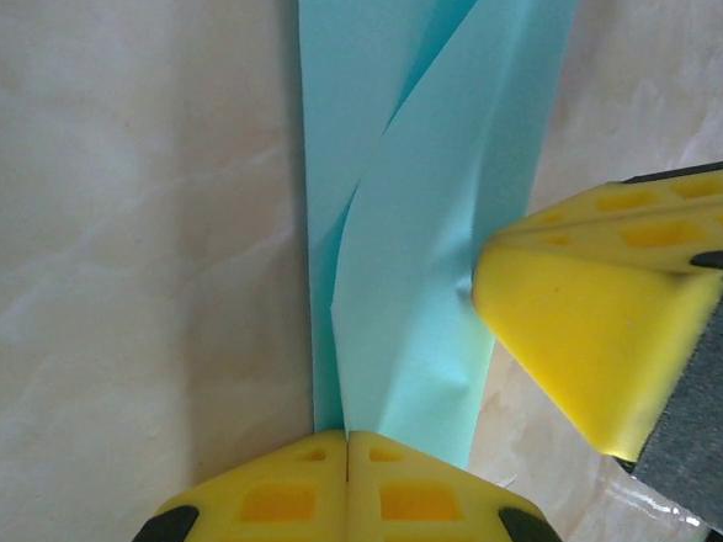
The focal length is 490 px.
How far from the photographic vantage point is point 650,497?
0.23 metres

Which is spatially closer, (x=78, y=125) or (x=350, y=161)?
(x=78, y=125)

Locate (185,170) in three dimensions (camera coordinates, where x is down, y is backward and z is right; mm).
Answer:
(-14, -67, -25)

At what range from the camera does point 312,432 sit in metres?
0.09

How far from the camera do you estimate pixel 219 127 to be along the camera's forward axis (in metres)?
0.07

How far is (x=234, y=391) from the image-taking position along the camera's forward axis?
0.08m

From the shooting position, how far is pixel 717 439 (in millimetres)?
68

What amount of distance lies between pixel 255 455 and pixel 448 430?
4.9 cm

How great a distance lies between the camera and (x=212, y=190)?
7.0cm

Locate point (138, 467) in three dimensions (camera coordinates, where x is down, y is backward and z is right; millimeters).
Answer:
(29, -69, -33)

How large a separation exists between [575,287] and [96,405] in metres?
0.07

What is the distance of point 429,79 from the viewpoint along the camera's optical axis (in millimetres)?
90

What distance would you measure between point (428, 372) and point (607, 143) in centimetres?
9.6

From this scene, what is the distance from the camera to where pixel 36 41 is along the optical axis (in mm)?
54

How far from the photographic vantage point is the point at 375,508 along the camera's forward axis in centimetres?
6.4

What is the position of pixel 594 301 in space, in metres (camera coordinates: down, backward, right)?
(0.005, -0.073, 0.035)

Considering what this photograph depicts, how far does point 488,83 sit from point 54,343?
0.292ft

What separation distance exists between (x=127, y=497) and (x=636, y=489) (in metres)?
0.23

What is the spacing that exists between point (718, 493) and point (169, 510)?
7.8cm

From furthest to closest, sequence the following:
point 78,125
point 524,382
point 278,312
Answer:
point 524,382 → point 278,312 → point 78,125

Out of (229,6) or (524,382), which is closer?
(229,6)

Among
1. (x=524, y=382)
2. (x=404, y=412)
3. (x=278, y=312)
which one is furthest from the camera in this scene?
(x=524, y=382)

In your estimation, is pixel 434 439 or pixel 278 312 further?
pixel 434 439
